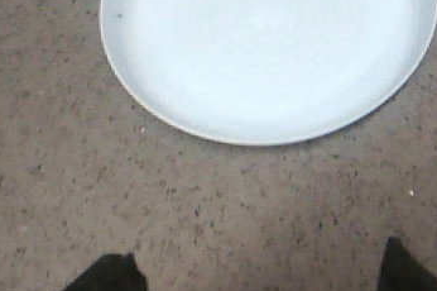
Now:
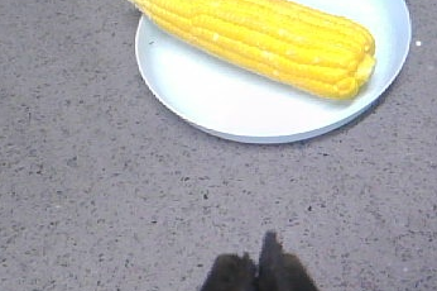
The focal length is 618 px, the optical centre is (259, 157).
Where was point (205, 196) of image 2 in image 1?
[196, 212]
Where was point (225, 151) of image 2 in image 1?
[217, 153]
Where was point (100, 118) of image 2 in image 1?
[66, 112]
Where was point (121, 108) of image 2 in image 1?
[91, 98]
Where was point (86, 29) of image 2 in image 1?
out of view
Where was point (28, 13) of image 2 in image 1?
out of view
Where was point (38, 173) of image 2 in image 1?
out of view
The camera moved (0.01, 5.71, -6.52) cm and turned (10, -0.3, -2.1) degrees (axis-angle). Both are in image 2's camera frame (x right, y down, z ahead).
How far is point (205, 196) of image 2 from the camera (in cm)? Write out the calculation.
Match in image 1: (196, 212)
Lens distortion: small
Corrected for the turn = (196, 212) rotated by (-10, 0.3, 2.1) degrees = (193, 321)
Parallax in y = 321 - 196 = 125 px
Pixels from centre = 321 - 157 = 164 px
Depth = (focal length * move down - pixels from centre * move ahead) / parallax = (618 * 5.71 - 164 * (-6.52)) / 125 = (3528.78 - (-1069.28)) / 125 = 4598.06 / 125 = 36.8 cm
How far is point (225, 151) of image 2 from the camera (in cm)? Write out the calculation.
Match in image 1: (217, 153)
Lens distortion: small
Corrected for the turn = (217, 153) rotated by (-10, 0.3, 2.1) degrees = (218, 260)
Parallax in y = 260 - 151 = 109 px
Pixels from centre = 260 - 157 = 103 px
Depth = (focal length * move down - pixels from centre * move ahead) / parallax = (618 * 5.71 - 103 * (-6.52)) / 109 = (3528.78 - (-671.56)) / 109 = 4200.34 / 109 = 38.5 cm
